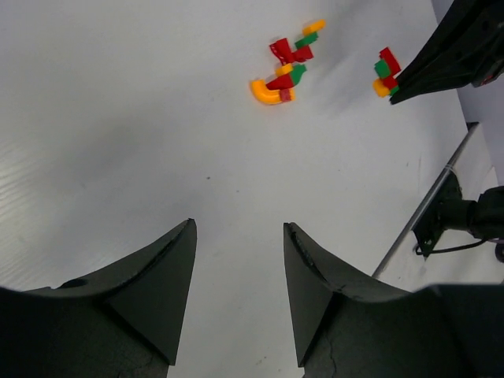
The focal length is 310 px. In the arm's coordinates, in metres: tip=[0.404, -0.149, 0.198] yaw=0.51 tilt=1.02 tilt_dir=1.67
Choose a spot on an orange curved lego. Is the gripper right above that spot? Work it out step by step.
Orange curved lego: pixel (272, 98)
Where the gripper would land: (143, 210)
Offset right in the image: about 0.148 m
Offset up in the image: about 0.136 m
Image right, in the arm's axes = (cos(yaw), sin(yaw)) = (cos(0.51), sin(0.51)) = (0.873, 0.488)
Image up, in the arm's axes = (-sin(yaw), cos(yaw)) = (-0.488, 0.873)
Move = offset right * image right + offset up * image up = 0.148 * (0.873, 0.488) + 0.136 * (-0.488, 0.873) = (0.063, 0.191) m
Target = tip + move = (0.404, -0.149) + (0.063, 0.191) = (0.467, 0.042) m
Distance to move = sqrt(0.063^2 + 0.191^2) = 0.201 m
Lined up (within 0.02 m)? 0.201 >= 0.02, so no
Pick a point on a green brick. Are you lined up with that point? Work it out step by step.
Green brick: pixel (382, 68)
Where the gripper would land: (143, 210)
Offset right in the image: about 0.200 m
Offset up in the image: about 0.145 m
Image right, in the arm's axes = (cos(yaw), sin(yaw)) = (cos(0.51), sin(0.51)) = (0.873, 0.488)
Image up, in the arm's axes = (-sin(yaw), cos(yaw)) = (-0.488, 0.873)
Move = offset right * image right + offset up * image up = 0.200 * (0.873, 0.488) + 0.145 * (-0.488, 0.873) = (0.104, 0.224) m
Target = tip + move = (0.404, -0.149) + (0.104, 0.224) = (0.508, 0.075) m
Distance to move = sqrt(0.104^2 + 0.224^2) = 0.247 m
Lined up (within 0.02 m)? 0.247 >= 0.02, so no
